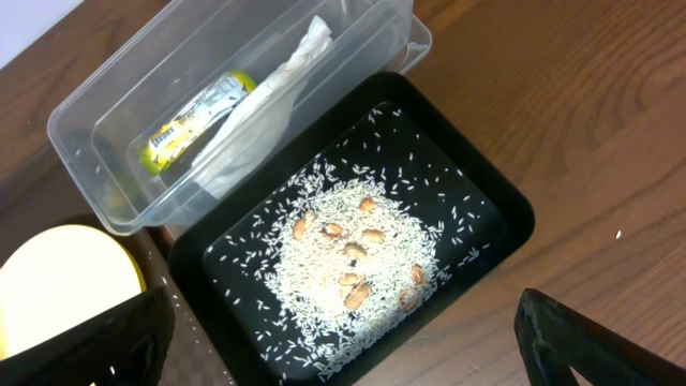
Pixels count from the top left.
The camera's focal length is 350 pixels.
- What is the fingertip distance to the black tray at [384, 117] in cm? Answer in JSON.
- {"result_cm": 26.8}
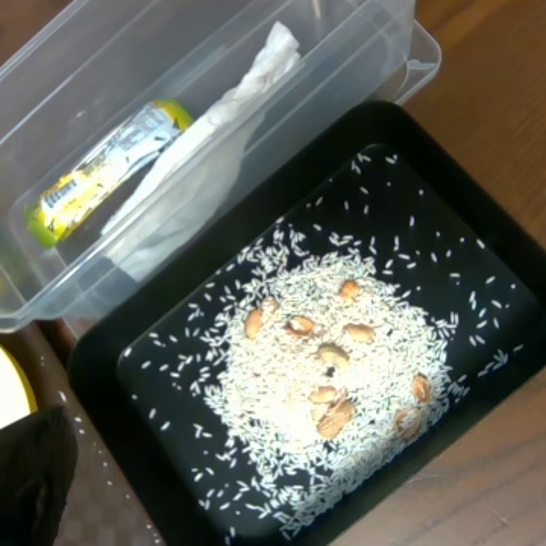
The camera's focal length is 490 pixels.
- What is the fingertip distance to the black tray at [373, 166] in cm? Answer in JSON.
- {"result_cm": 26.8}
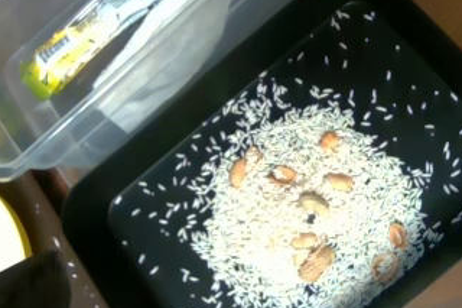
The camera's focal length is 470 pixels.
- What is the fingertip distance to the black tray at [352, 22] in cm? Answer in JSON.
- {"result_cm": 26.8}
